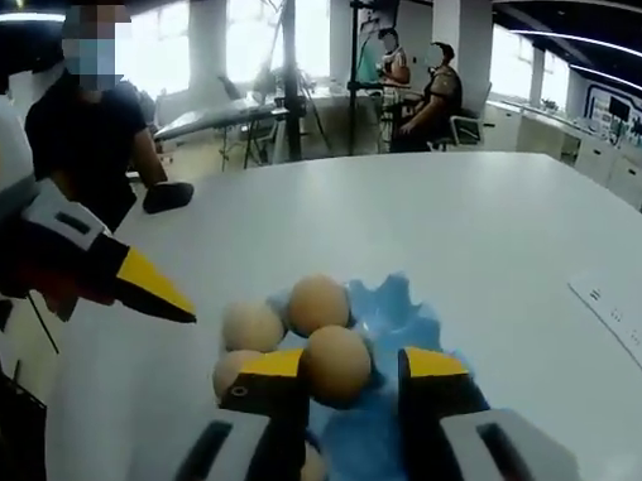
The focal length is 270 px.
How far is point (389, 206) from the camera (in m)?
0.378
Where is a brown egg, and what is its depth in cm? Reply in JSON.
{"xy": [317, 304], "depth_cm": 16.3}
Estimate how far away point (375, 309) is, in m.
0.192
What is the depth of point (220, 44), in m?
3.021
